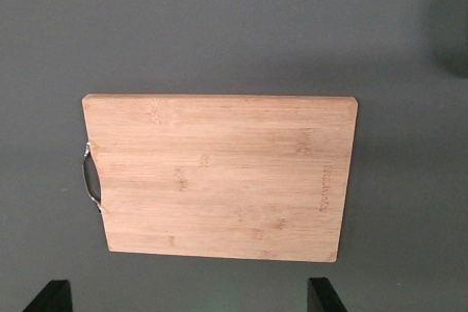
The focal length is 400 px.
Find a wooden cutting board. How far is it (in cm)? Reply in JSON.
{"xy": [207, 176], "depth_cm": 52.4}
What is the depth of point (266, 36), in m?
0.454
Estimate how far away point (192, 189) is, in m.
0.536
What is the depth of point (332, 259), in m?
0.565
